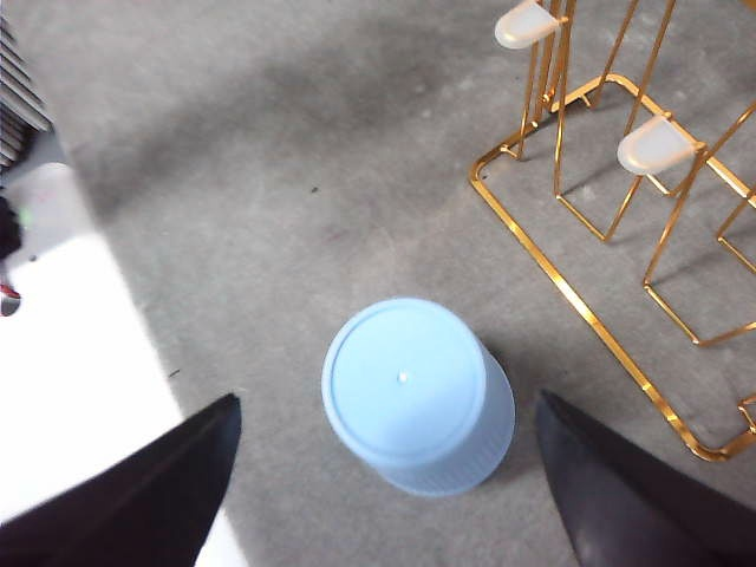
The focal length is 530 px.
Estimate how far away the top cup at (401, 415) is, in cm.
17.5
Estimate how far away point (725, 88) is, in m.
0.35
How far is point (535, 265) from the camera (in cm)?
33.9
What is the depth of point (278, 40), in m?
0.44
